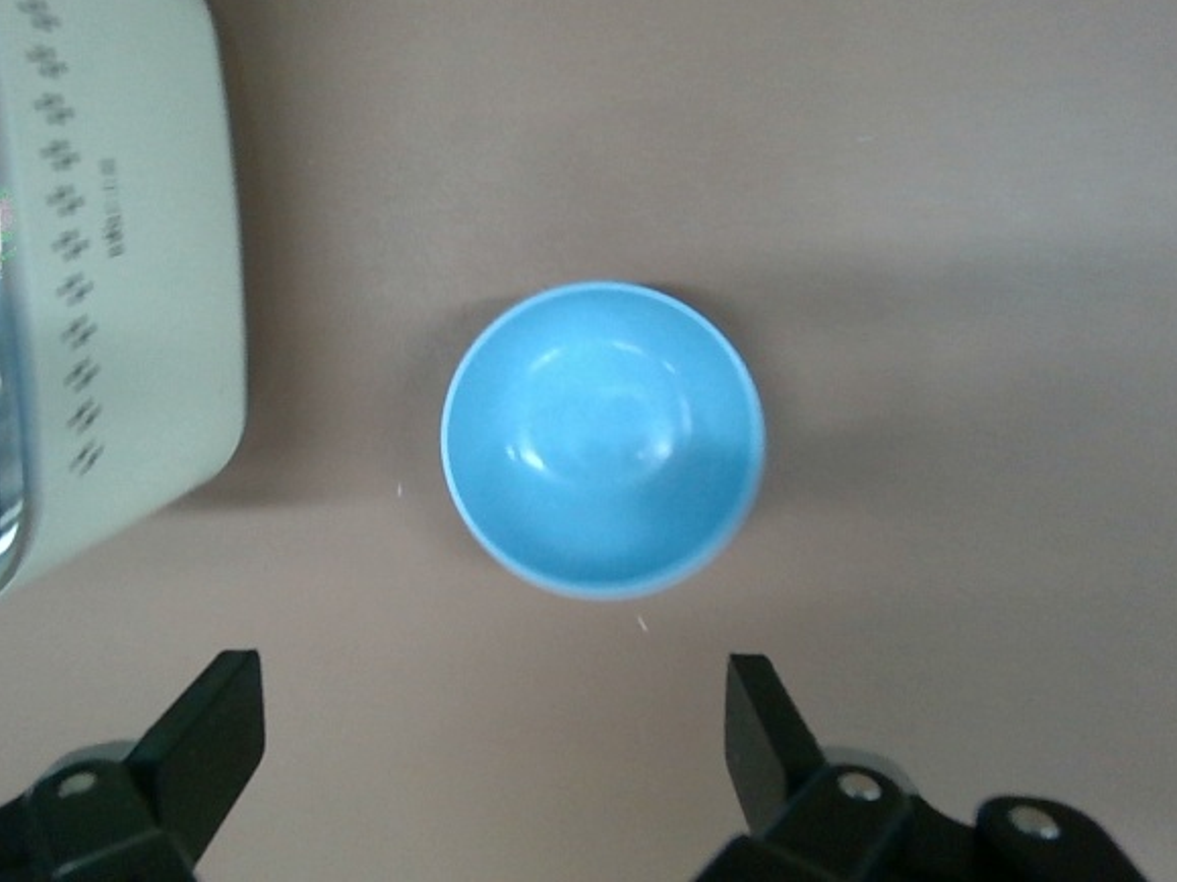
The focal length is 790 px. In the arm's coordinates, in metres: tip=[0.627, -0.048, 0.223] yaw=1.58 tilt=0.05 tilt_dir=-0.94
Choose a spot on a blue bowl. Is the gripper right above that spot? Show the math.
Blue bowl: at (602, 415)
Where the gripper would land: (539, 485)
Error right in the image ≈ 0.029 m
Error up in the image ≈ 0.032 m
Image right, in the arm's axes = (cos(yaw), sin(yaw)) = (cos(1.58), sin(1.58)) = (-0.009, 1.000)
Image up, in the arm's axes = (-sin(yaw), cos(yaw)) = (-1.000, -0.009)
Move = error right × image right + error up × image up = 0.029 × (-0.009, 1.000) + 0.032 × (-1.000, -0.009) = (-0.032, 0.029) m
Goal = tip + move = (0.627, -0.048) + (-0.032, 0.029) = (0.595, -0.019) m
Distance to move = √((-0.032)² + 0.029²) = 0.043 m
Lined up (within 0.02 m)? 0.043 ≥ 0.02, so no
